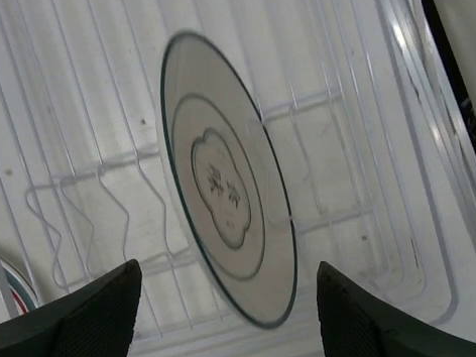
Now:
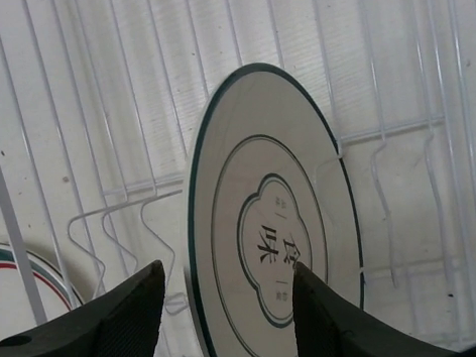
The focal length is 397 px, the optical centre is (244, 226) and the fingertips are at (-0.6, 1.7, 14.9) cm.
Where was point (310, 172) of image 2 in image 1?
[239, 133]
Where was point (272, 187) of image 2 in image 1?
[212, 139]
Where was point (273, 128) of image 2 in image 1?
[207, 90]
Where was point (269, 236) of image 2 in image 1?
[215, 174]
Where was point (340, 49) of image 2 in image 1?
[254, 45]
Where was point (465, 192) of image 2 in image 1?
[364, 151]
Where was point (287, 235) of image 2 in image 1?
[229, 180]
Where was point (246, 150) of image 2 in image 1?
[189, 106]
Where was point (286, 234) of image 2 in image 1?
[228, 178]
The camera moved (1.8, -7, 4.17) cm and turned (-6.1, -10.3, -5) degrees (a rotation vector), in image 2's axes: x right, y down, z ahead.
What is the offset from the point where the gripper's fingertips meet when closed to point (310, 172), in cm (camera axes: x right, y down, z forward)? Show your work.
Match in image 1: (239, 133)
Lens distortion: small
With the camera's turn undone = (239, 133) rotated by (6.1, 10.3, 5) degrees = (322, 88)
Disparity in y = 88 − 172 = -84 px
Pixels from centre = 88 − 226 = -138 px
Depth = (focal length × move down − pixels from centre × move ahead) / disparity = (397 × (-7) − (-138) × 4.17) / (-84) = (-2779 − (-575.46)) / (-84) = -2203.54 / (-84) = 26.2 cm
Right of the camera = (x − centre x) × depth / focal length = (310 − 244) × 26.2 / 397 = 4.4 cm
Down from the camera = (y − centre y) × depth / focal length = (172 − 226) × 26.2 / 397 = -3.6 cm
Offset = (right, down, depth) − fingertips = (4.4, -3.6, 26.2) − (-0.6, 1.7, 14.9) = (5.0, -5.3, 11.3) cm
If I closed now, would that point be between the fingertips? no
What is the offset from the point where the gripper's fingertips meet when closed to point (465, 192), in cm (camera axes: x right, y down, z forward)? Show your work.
Match in image 1: (364, 151)
Lens distortion: small
With the camera's turn undone = (364, 151) rotated by (6.1, 10.3, 5) degrees = (461, 114)
Disparity in y = 114 − 192 = -78 px
Pixels from centre = 114 − 226 = -112 px
Depth = (focal length × move down − pixels from centre × move ahead) / disparity = (397 × (-7) − (-112) × 4.17) / (-78) = (-2779 − (-467.04)) / (-78) = -2311.96 / (-78) = 29.6 cm
Right of the camera ≈ 16.7 cm
Down from the camera ≈ -2.6 cm
Offset = (right, down, depth) − fingertips = (16.7, -2.6, 29.6) − (-0.6, 1.7, 14.9) = (17.3, -4.3, 14.7) cm
If I closed now, would that point be between the fingertips? no
